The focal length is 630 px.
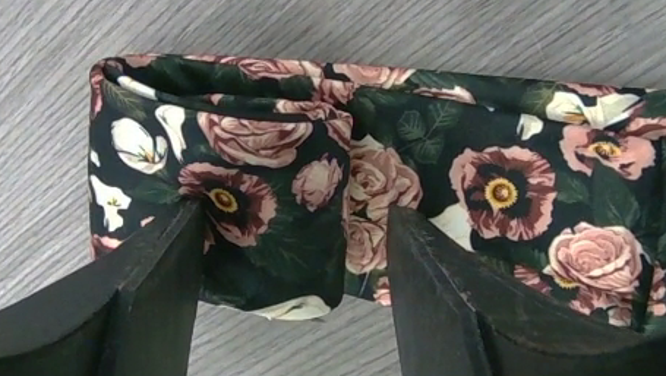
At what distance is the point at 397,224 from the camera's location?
0.427 feet

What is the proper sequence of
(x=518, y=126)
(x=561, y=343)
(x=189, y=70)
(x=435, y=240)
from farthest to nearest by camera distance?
(x=189, y=70)
(x=518, y=126)
(x=435, y=240)
(x=561, y=343)

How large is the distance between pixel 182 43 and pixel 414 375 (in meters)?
0.109

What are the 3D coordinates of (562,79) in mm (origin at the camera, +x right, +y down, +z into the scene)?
(52, -25, 145)

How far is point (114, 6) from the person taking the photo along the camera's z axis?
0.175 meters

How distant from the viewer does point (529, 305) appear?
88 millimetres

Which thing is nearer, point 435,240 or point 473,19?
point 435,240

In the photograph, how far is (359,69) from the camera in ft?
0.511

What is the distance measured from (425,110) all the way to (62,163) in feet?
0.379

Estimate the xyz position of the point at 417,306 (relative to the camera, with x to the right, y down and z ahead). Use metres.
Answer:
(0.014, 0.020, 0.109)

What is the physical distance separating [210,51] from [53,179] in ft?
0.228

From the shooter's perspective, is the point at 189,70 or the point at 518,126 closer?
the point at 518,126

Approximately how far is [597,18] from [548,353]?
4.10 inches

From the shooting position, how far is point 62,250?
0.201 metres

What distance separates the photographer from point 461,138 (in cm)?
14.6

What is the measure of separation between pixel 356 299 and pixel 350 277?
1.2cm

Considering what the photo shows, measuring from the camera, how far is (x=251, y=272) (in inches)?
5.61

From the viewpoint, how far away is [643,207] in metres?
0.136

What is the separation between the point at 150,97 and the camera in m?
0.136

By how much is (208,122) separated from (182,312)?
0.126ft

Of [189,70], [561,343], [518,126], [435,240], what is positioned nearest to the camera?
[561,343]

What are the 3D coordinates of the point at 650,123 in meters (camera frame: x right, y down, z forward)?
(0.067, -0.014, 0.136)
